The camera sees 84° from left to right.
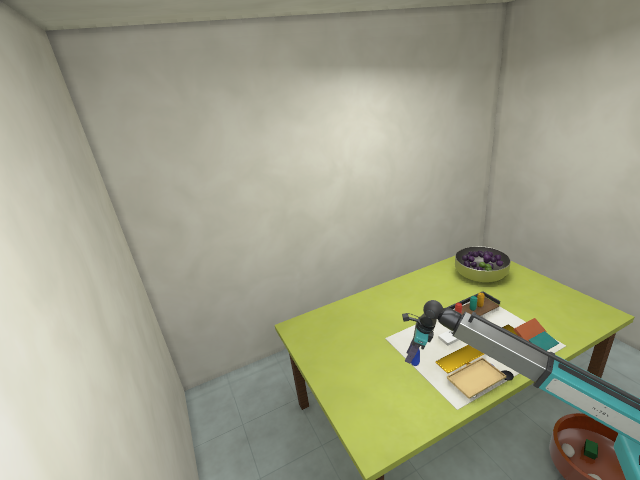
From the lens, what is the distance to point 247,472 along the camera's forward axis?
7.201 feet

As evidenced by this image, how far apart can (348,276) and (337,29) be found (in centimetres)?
190.4

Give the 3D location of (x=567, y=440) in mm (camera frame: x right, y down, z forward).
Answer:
(1502, 1217, 2153)

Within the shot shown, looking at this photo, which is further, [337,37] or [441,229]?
[441,229]

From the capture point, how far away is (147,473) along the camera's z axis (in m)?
1.170

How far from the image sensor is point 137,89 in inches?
78.53

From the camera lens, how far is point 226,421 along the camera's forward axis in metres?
2.538

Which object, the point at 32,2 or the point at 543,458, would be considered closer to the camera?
the point at 32,2

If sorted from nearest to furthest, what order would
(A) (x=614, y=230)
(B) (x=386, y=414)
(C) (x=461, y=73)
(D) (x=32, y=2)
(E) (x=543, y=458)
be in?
(D) (x=32, y=2) → (B) (x=386, y=414) → (E) (x=543, y=458) → (A) (x=614, y=230) → (C) (x=461, y=73)

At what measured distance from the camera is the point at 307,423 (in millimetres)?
2454

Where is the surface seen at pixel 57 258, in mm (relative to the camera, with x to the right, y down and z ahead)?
(-710, 50, 960)

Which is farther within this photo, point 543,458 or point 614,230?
point 614,230

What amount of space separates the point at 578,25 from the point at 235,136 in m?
2.492

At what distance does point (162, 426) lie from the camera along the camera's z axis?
5.318ft

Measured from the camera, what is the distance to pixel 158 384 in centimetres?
183.7

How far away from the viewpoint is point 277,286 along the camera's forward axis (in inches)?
112.85

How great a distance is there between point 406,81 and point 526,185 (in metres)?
1.453

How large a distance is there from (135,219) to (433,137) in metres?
2.387

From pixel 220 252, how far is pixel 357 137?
1336 millimetres

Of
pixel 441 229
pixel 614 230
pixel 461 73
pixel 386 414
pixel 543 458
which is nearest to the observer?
pixel 386 414

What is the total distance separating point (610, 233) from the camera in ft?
8.711

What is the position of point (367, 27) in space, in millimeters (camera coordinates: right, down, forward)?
(327, -1461, 2440)

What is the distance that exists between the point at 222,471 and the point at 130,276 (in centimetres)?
134.1
